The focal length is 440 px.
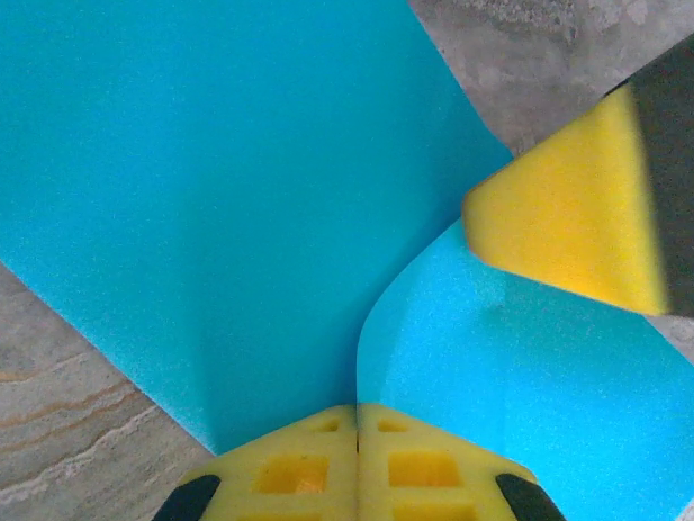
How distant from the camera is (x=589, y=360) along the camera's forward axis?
0.395 ft

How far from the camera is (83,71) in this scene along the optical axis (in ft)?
0.244

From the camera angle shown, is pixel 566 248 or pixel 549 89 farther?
pixel 549 89

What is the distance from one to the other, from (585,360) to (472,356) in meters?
0.038

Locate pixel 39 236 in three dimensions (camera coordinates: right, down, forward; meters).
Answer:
(-0.050, -0.004, 0.071)

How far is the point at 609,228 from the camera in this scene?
0.224ft

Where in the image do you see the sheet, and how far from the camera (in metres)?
(208, 196), 0.083 metres

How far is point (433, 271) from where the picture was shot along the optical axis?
0.335 ft

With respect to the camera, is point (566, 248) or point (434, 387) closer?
point (566, 248)

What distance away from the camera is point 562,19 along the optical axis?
0.421 feet

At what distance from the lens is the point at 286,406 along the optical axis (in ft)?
0.290

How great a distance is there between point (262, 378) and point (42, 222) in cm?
4.7

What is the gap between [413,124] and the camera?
0.341 feet

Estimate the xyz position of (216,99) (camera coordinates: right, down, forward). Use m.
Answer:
(-0.025, -0.031, 0.084)

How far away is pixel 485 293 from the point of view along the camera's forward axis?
10.7 cm

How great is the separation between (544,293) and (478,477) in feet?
0.218

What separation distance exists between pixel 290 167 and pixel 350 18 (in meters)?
0.037
